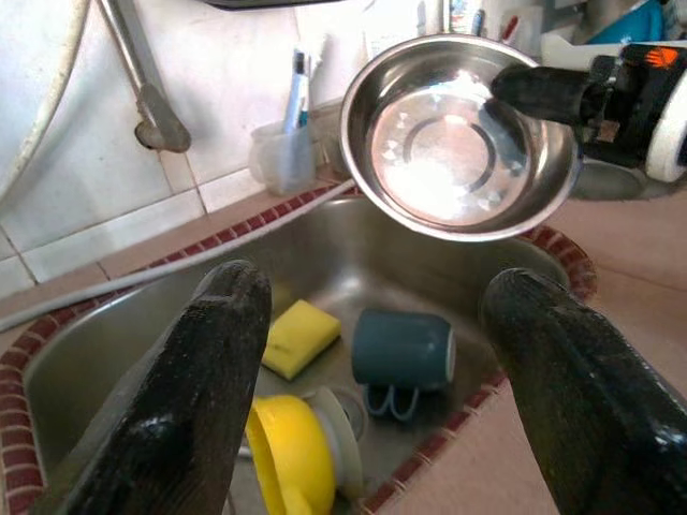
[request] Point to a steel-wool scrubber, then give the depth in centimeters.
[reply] no steel-wool scrubber visible
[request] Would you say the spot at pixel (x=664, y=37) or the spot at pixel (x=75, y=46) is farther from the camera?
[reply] spot at pixel (x=664, y=37)
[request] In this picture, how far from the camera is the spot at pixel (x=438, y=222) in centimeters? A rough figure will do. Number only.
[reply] 27
